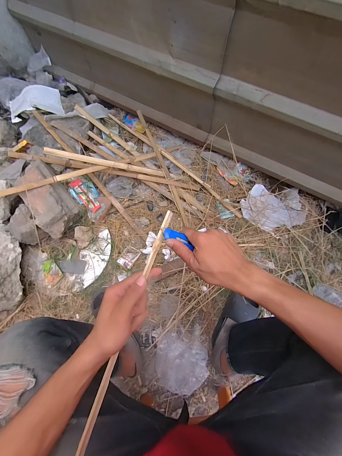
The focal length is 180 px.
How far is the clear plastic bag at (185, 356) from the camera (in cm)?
68.2
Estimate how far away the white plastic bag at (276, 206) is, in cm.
87.5
